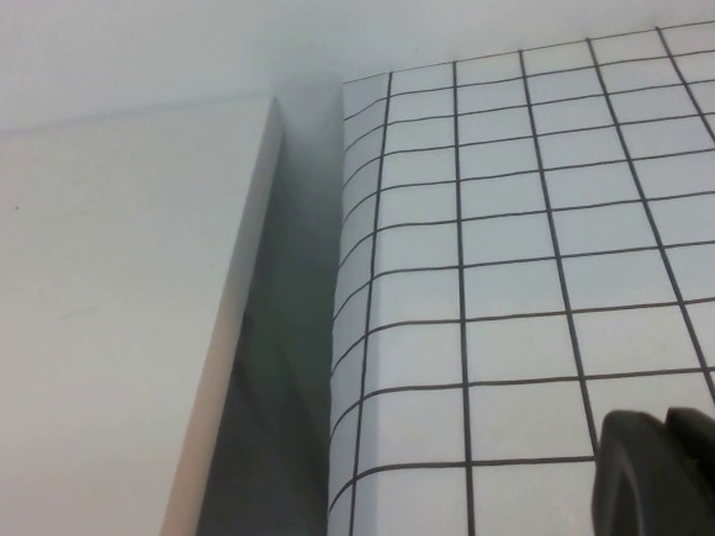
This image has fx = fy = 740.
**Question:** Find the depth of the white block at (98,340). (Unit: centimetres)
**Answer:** About 42.9 centimetres from the camera.

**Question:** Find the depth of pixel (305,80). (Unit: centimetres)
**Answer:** About 59.8 centimetres from the camera.

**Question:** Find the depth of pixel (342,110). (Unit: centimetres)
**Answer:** About 61.2 centimetres from the camera.

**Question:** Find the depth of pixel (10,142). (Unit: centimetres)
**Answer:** About 64.4 centimetres from the camera.

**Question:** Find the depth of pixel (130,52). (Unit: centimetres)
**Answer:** About 57.9 centimetres from the camera.

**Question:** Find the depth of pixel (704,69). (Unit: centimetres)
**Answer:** About 52.0 centimetres from the camera.

